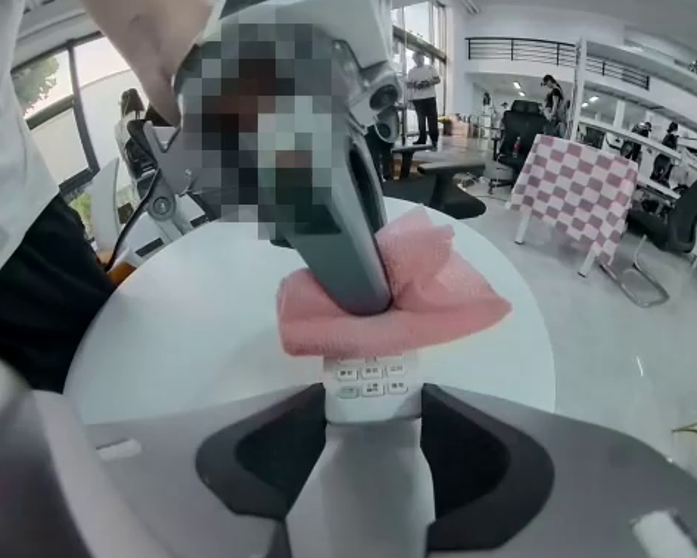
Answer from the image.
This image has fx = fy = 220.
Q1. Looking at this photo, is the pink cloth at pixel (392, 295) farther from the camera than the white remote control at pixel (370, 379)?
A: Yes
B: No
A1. A

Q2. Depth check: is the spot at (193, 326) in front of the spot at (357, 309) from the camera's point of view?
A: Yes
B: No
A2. B

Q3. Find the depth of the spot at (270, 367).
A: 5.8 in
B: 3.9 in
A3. A

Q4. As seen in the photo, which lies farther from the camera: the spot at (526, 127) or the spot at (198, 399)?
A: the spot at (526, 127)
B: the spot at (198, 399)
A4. A

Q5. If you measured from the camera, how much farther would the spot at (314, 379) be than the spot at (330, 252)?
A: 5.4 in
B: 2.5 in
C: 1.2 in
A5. C

